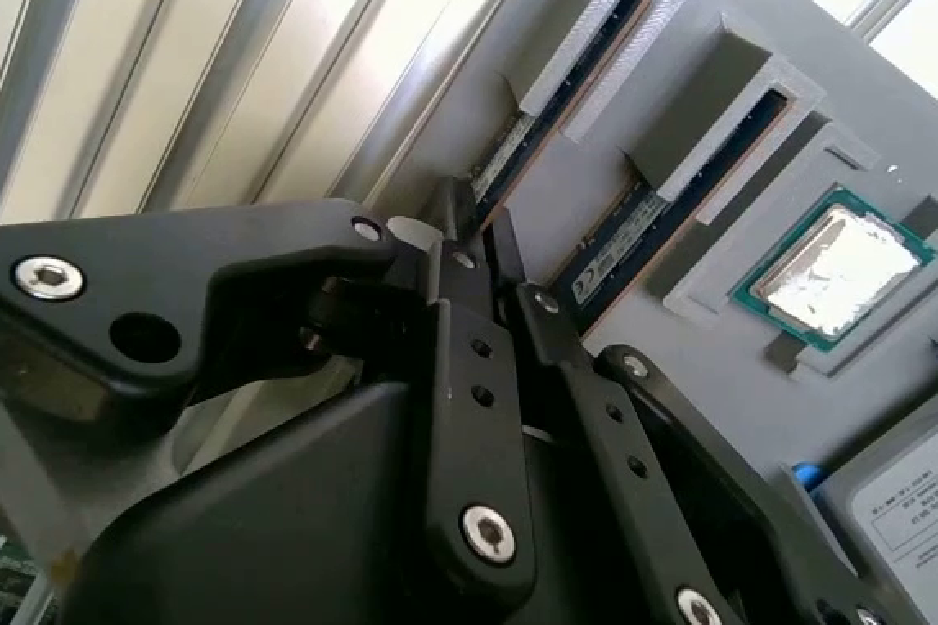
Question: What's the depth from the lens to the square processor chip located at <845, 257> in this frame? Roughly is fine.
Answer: I'd say 16 centimeters.

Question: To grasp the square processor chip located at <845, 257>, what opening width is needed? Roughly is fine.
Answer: About 4 centimeters across.

